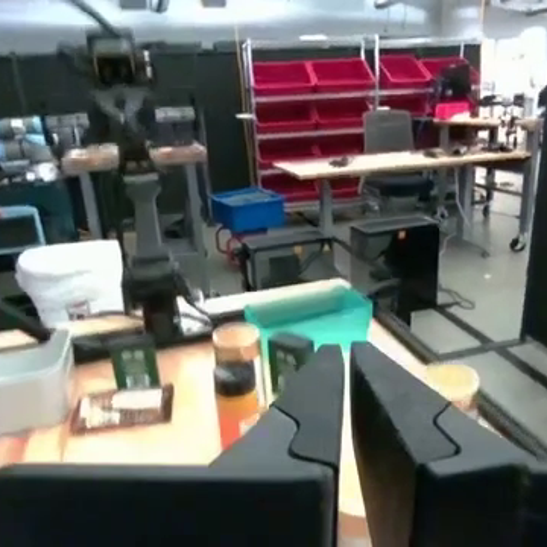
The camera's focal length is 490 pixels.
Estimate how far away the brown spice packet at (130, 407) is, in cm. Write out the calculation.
Real span ~ 12.6 cm
Endpoints: (73, 415), (172, 402)
Span in the image = sqrt((172 - 73)**2 + (415 - 402)**2) = 100 px
Depth = focal length * real span / span in the image = 490 * 12.6 / 100 = 61.7 cm
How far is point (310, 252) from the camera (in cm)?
266.8
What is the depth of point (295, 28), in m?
4.21
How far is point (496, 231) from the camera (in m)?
4.18
